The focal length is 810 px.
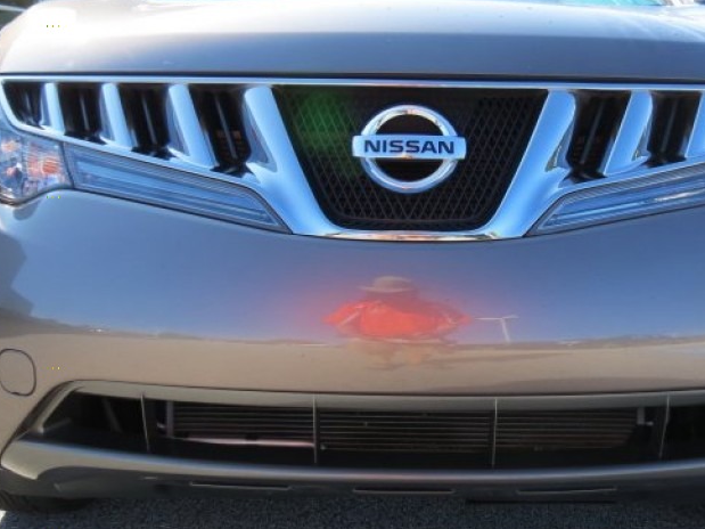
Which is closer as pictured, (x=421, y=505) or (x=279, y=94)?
(x=279, y=94)

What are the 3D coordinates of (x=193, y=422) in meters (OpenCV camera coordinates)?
(-0.26, 0.26, 1.36)

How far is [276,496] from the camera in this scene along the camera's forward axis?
135cm

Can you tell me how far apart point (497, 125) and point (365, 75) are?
235mm

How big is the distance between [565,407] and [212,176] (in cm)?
67

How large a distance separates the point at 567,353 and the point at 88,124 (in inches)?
34.8

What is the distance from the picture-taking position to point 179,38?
1398 mm

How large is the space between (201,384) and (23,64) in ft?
2.23

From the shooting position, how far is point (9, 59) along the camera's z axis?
1500mm

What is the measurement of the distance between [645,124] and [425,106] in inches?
14.6

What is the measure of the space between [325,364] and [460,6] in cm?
77

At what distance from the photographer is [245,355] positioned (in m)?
1.23

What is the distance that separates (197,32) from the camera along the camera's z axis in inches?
55.4

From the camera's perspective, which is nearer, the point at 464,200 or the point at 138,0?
the point at 464,200

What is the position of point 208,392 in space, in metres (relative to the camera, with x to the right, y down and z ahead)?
(-0.22, 0.20, 1.27)

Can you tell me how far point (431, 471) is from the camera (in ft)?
4.23

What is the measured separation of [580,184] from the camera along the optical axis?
4.21 ft

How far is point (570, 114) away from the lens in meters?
1.31

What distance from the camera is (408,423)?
130 cm

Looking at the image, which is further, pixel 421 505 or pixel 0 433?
pixel 421 505

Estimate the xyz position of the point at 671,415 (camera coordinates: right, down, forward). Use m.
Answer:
(0.54, 0.26, 1.35)
